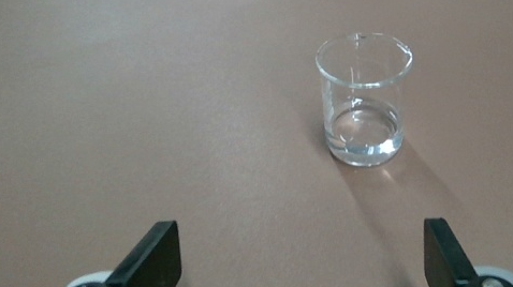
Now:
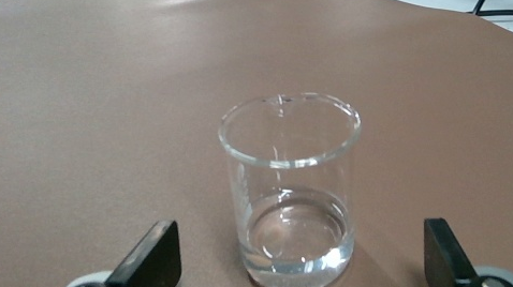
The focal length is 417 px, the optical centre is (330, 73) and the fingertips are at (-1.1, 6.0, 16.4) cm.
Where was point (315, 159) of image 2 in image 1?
[379, 83]
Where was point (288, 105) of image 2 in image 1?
[362, 40]
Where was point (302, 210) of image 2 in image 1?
[368, 114]
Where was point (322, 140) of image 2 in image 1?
[385, 69]
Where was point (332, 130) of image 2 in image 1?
[392, 62]
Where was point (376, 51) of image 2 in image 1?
out of view
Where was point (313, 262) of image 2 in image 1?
[374, 148]
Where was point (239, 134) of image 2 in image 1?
[329, 61]
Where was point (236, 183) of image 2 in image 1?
[325, 92]
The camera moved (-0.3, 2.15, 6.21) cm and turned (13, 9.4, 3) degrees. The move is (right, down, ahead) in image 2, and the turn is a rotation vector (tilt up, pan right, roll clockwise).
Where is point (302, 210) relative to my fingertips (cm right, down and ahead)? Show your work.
In image 1: (368, 114)
Lens distortion: small
With the camera's turn undone = (368, 114) rotated by (-13, -9.4, -3) degrees = (304, 213)
Disparity in y = 213 - 210 = 3 px, too small to triangulate
Depth ≈ 17.1 cm
Right of the camera = (x - centre x) × depth / focal length = (302 - 330) × 17.1 / 417 = -1.1 cm
Down from the camera = (y - centre y) × depth / focal length = (210 - 73) × 17.1 / 417 = 5.6 cm
From the fingertips = (right, down, depth) - fingertips = (-1.1, 5.6, 17.1) - (-1.1, 6.0, 16.4) = (0.0, -0.4, 0.7) cm
Between the fingers? maybe
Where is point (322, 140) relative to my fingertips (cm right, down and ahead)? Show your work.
In image 1: (385, 69)
Lens distortion: small, but there's too little parallax to triangulate reliably
Depth ≈ 19.6 cm
Right of the camera = (x - centre x) × depth / focal length = (322 - 330) × 19.6 / 417 = -0.4 cm
Down from the camera = (y - centre y) × depth / focal length = (140 - 73) × 19.6 / 417 = 3.1 cm
From the fingertips = (right, down, depth) - fingertips = (-0.4, 3.1, 19.6) - (-1.1, 6.0, 16.4) = (0.7, -2.9, 3.2) cm
Between the fingers? no
